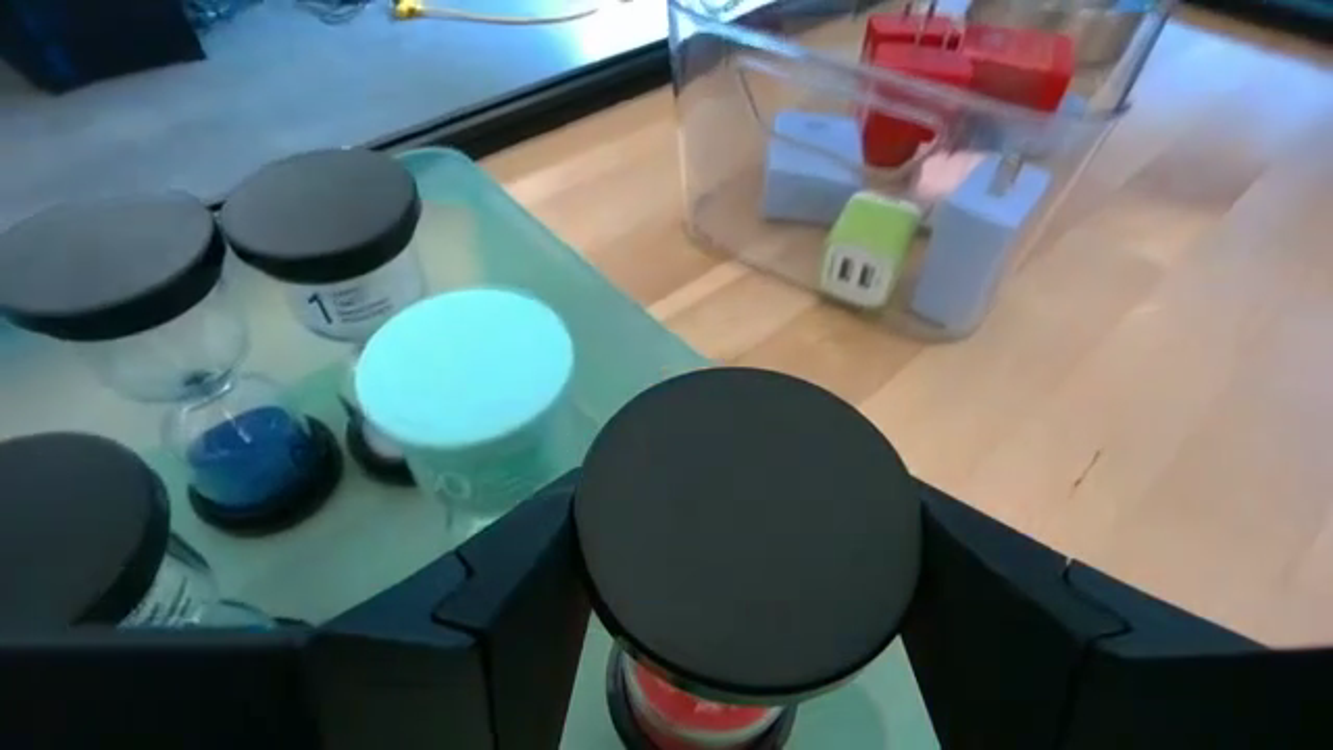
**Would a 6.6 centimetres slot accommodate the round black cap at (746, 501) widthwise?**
yes

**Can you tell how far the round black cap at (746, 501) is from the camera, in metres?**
The depth is 0.089 metres.

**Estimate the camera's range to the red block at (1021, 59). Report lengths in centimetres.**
It's roughly 33.7 centimetres from the lens.

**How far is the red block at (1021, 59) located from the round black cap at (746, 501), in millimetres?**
I'd say 348 millimetres.

